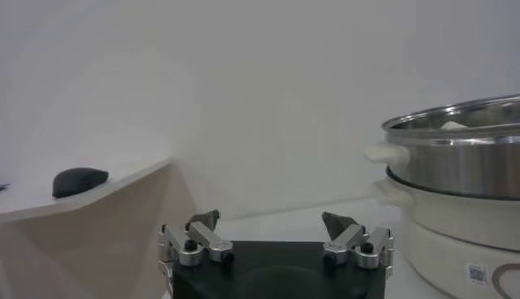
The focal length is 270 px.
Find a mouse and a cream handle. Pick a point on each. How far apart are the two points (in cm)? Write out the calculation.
Mouse: pixel (78, 179), depth ~ 46.9 cm
Cream handle: pixel (391, 194), depth ~ 37.5 cm
Difference in the image plane ~ 50.7 cm
Depth difference = 46.9 - 37.5 = 9.4 cm
Distance = sqrt(difference in the image plane**2 + depth difference**2) = sqrt(50.7**2 + 9.4**2) = 51.6 cm
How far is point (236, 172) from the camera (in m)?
0.731
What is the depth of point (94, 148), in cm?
76.5
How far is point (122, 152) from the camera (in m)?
0.758
